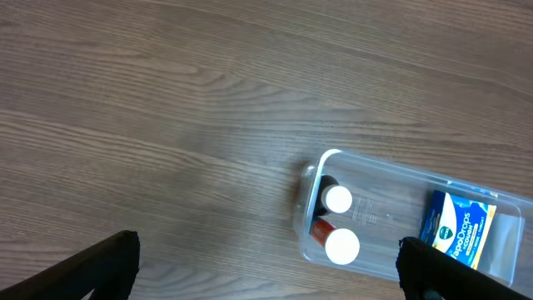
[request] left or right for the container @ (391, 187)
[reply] Right
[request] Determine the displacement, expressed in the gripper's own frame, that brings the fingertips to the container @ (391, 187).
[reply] Right by 19.4 cm, then down by 16.6 cm, then forward by 28.4 cm
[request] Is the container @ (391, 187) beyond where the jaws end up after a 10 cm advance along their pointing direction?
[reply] Yes
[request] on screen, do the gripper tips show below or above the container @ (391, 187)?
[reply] Below
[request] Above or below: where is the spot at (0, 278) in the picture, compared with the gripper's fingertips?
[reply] Below
